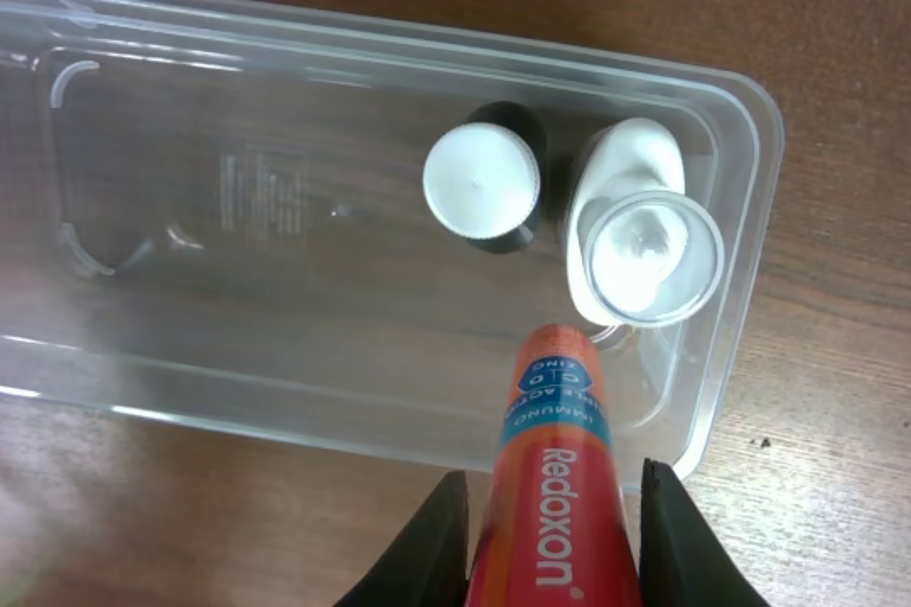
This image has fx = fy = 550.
- How wide is the white cap, for grasping purposes in inches?
- I'd put it at 1.2 inches.
- From where this photo was taken, how far away is the container located at (242, 294) in inches?
- It's about 11.0 inches away.
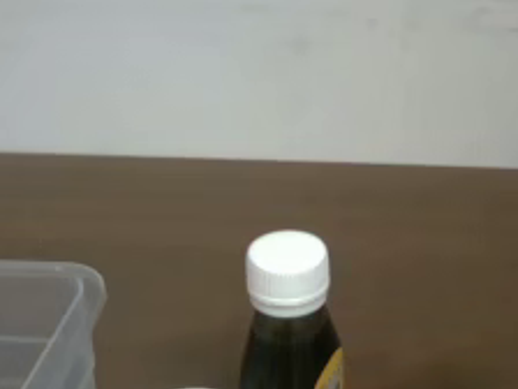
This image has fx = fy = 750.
- From where this photo was taken, how far away is the white cap located at (287, 265) in inches?
- It's about 10.4 inches away.
